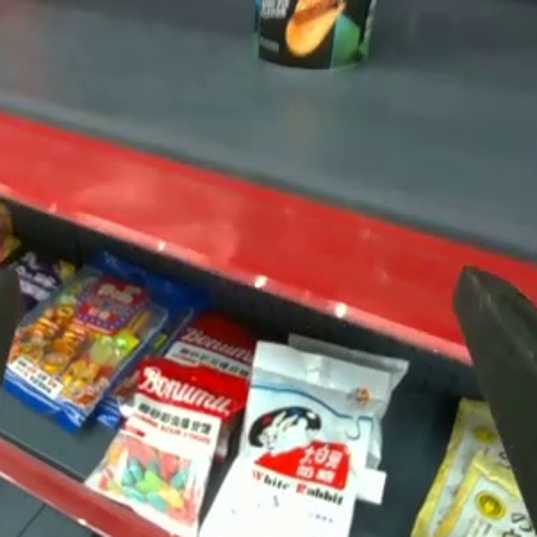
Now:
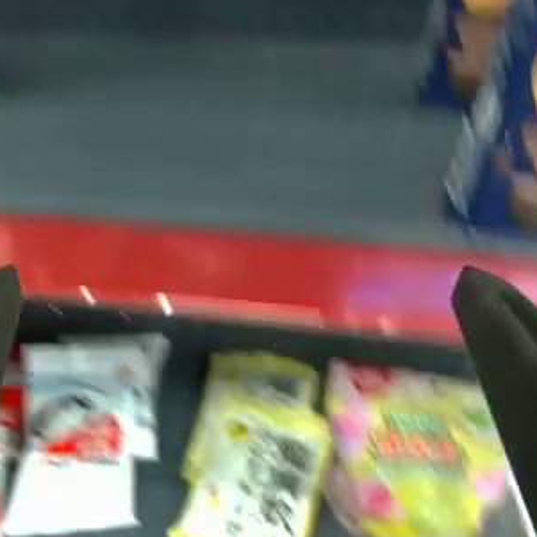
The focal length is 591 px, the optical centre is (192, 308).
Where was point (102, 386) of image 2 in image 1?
[335, 406]
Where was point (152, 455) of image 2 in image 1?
[376, 502]
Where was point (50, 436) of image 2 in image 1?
[270, 448]
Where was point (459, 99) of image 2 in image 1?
out of view
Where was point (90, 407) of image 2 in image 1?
[318, 428]
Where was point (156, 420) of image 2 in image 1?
[382, 459]
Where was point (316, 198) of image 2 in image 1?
out of view
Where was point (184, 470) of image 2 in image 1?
[415, 534]
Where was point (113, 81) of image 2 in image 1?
[522, 60]
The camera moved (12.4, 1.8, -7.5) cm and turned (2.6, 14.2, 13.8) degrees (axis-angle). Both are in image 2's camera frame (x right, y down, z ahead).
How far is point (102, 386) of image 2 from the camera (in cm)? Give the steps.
Same point in image 1: (335, 406)
Lens distortion: small
Corrected for the turn = (335, 406) rotated by (-2.6, -14.2, -13.8) degrees = (209, 411)
Shift in x = 209 − 102 = 107 px
Pixels from centre = 209 − 192 = 17 px
Depth = (focal length × move right − pixels from centre × move ahead) ÷ shift = (591 × 12.4 − 17 × (-7.5)) ÷ 107 = (7328.4 − (-127.5)) ÷ 107 = 7455.9 ÷ 107 = 69.7 cm
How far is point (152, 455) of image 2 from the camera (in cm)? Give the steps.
Same point in image 1: (376, 502)
Lens distortion: small
Corrected for the turn = (376, 502) rotated by (-2.6, -14.2, -13.8) degrees = (269, 490)
Shift in x = 269 − 152 = 117 px
Pixels from centre = 269 − 192 = 77 px
Depth = (focal length × move right − pixels from centre × move ahead) ÷ shift = (591 × 12.4 − 77 × (-7.5)) ÷ 117 = (7328.4 − (-577.5)) ÷ 117 = 7905.9 ÷ 117 = 67.6 cm
